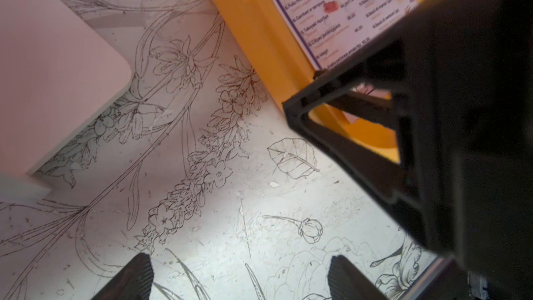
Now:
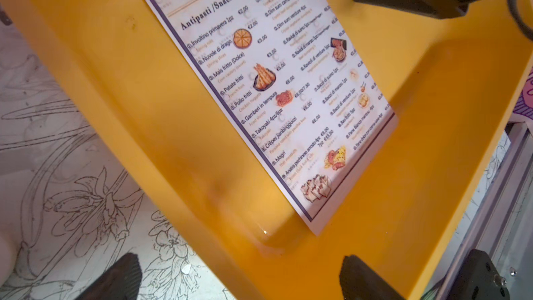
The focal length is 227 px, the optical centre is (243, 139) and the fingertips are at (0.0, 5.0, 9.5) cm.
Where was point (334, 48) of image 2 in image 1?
out of view
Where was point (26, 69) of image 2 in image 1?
out of view
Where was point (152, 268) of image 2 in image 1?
[216, 115]
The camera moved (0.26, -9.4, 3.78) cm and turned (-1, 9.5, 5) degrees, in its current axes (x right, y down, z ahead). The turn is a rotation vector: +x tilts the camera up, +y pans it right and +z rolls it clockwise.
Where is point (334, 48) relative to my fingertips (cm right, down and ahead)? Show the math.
Same point in image 1: out of view, so can't triangulate
Depth by eye: about 20.5 cm
Right of the camera: about 8.2 cm
Down from the camera: about -7.7 cm
From the fingertips = (right, down, depth) - fingertips = (8.2, -7.7, 20.5) - (0.0, 5.0, 9.5) = (8.2, -12.7, 11.0) cm
Between the fingers? no
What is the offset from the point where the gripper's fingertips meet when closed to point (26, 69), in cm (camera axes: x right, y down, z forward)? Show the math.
Same point in image 1: out of view, so can't triangulate
Depth by eye: about 13.0 cm
Right of the camera: about -12.4 cm
Down from the camera: about -3.7 cm
From the fingertips = (right, down, depth) - fingertips = (-12.4, -3.7, 13.0) - (0.0, 5.0, 9.5) = (-12.4, -8.7, 3.5) cm
Between the fingers? no
